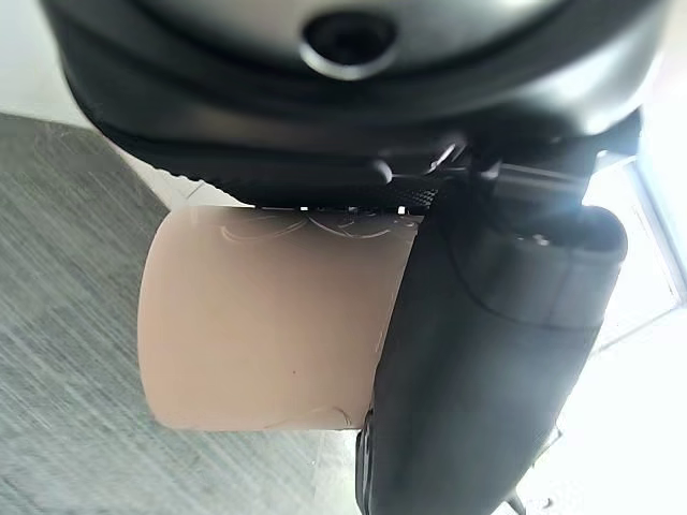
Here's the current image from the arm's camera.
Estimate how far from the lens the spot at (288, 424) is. The depth is 0.088 m.
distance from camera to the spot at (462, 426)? It's about 0.068 m away.
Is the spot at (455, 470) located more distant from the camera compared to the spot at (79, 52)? Yes
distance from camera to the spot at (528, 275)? Looks like 0.053 m.
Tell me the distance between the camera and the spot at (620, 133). Around 0.051 m.
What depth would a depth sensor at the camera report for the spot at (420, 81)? 0.044 m, roughly.
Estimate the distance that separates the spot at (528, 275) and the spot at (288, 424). Around 0.071 m.
